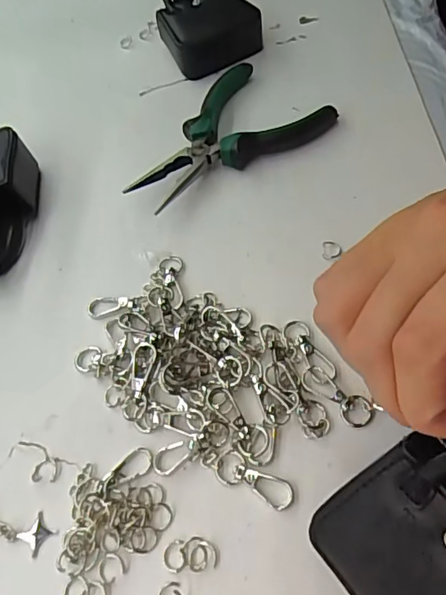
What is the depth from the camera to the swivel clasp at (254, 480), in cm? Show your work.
Edges: (217, 459), (292, 504)
Actual size across the view ≈ 4.1 cm
Apparent size = √((292 − 217)² + (504 − 459)²) = 87 px
Focal length ≈ 510 px
Distance = focal length × actual size / apparent size = 510 × 4.1 / 87 = 24.0 cm
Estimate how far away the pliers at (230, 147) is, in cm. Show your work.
Edges: (158, 207), (336, 122)
Actual size across the view ≈ 14.1 cm
Apparent size = √((336 − 158)² + (207 − 122)²) = 197 px
Distance = focal length × actual size / apparent size = 510 × 14.1 / 197 = 36.5 cm
